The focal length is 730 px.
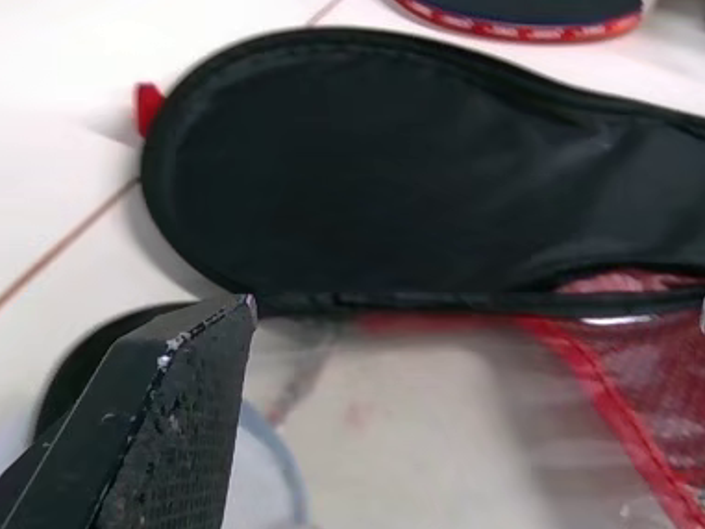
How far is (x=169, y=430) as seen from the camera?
0.238 ft

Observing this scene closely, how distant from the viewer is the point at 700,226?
283 millimetres

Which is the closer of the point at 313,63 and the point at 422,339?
the point at 422,339

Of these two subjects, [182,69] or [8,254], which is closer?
[8,254]

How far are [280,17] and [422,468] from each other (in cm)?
26.3

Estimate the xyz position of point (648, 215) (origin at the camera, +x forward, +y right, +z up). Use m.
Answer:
(0.286, 0.119, 0.020)

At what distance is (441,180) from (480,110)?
52 millimetres

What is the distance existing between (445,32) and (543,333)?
20.4cm

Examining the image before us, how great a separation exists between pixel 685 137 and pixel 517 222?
3.96 inches

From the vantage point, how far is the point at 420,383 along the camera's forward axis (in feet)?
0.802

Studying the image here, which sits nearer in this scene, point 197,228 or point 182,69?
point 197,228

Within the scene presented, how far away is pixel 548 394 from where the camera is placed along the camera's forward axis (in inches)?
9.55

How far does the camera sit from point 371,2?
1.331 ft

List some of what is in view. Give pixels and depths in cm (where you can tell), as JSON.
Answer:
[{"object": "white plush toy", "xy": [254, 511]}, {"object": "soft black fabric case", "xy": [470, 180], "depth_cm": 30.0}]

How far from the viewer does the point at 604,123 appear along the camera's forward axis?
1.062ft

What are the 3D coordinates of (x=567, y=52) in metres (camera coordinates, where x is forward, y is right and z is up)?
(0.379, 0.114, 0.112)

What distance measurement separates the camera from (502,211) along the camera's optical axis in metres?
0.288

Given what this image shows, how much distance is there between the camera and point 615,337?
0.249 metres
